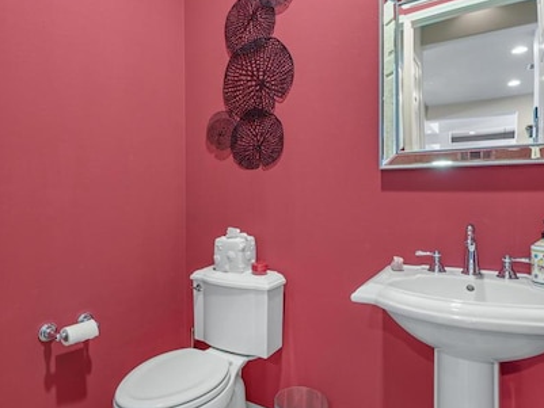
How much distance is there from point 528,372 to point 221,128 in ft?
4.83

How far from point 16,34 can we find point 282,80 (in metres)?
0.99

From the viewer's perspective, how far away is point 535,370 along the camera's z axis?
1.19 metres

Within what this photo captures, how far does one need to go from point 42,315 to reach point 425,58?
1.67 m

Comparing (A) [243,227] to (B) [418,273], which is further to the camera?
(A) [243,227]

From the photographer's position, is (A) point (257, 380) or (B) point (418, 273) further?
(A) point (257, 380)

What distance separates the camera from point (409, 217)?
134 centimetres

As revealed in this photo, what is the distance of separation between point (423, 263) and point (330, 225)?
366mm

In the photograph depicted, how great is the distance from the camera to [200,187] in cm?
181

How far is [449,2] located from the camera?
1278mm

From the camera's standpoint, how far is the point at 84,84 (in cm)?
139

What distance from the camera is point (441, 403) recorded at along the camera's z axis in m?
1.07

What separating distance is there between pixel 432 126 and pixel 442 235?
382 millimetres

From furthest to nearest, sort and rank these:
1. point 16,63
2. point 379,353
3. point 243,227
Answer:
1. point 243,227
2. point 379,353
3. point 16,63

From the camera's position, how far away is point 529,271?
1.18m

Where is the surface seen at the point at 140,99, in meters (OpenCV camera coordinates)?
(-0.60, -0.47, 1.61)

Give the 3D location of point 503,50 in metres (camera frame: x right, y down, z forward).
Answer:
(0.75, -0.50, 1.22)

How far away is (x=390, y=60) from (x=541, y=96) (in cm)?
48

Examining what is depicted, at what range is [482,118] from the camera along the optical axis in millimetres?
1241

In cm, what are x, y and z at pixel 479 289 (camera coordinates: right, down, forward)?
(63, 26, 115)

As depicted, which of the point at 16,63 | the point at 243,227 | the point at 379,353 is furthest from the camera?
the point at 243,227

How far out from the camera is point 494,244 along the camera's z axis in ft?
4.03
